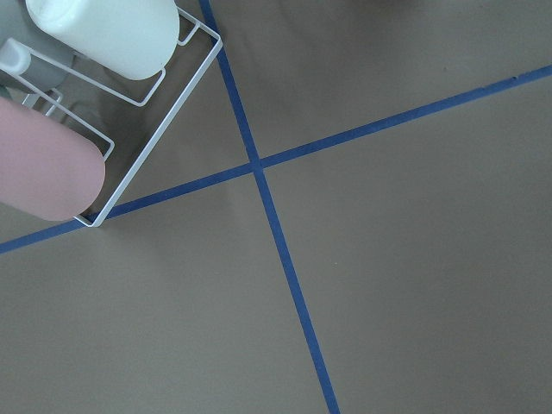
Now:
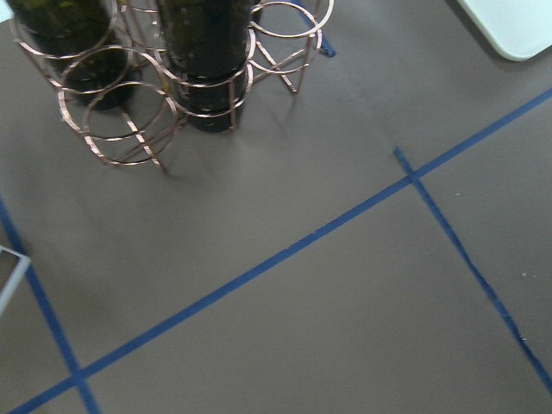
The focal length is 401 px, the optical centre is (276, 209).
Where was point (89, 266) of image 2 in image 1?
[278, 61]
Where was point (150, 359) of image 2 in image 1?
[324, 163]
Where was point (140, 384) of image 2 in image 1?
[311, 184]
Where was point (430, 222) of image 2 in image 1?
out of view
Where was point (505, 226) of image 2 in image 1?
out of view
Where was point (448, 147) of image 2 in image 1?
out of view
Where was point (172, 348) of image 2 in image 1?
[346, 157]
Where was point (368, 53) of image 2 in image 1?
out of view
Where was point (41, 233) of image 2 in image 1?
[236, 18]
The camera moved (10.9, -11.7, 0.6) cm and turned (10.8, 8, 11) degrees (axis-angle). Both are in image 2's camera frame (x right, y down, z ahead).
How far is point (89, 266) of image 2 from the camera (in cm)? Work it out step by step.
Same point in image 1: (278, 61)
Lens distortion: small
Corrected for the turn = (278, 61) rotated by (-10.8, -8, -11) degrees = (203, 148)
Disparity in y = 148 - 266 = -118 px
Pixels from centre = 148 - 209 = -61 px
Depth = (focal length * move down - pixels from centre * move ahead) / disparity = (401 * (-11.7) - (-61) * 0.6) / (-118) = (-4691.7 - (-36.6)) / (-118) = -4655.1 / (-118) = 39.5 cm
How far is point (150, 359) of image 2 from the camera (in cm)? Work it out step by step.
Same point in image 1: (324, 163)
Lens distortion: small
Corrected for the turn = (324, 163) rotated by (-10.8, -8, -11) degrees = (266, 236)
Disparity in y = 236 - 359 = -123 px
Pixels from centre = 236 - 209 = 27 px
Depth = (focal length * move down - pixels from centre * move ahead) / disparity = (401 * (-11.7) - 27 * 0.6) / (-123) = (-4691.7 - 16.2) / (-123) = -4707.9 / (-123) = 38.3 cm
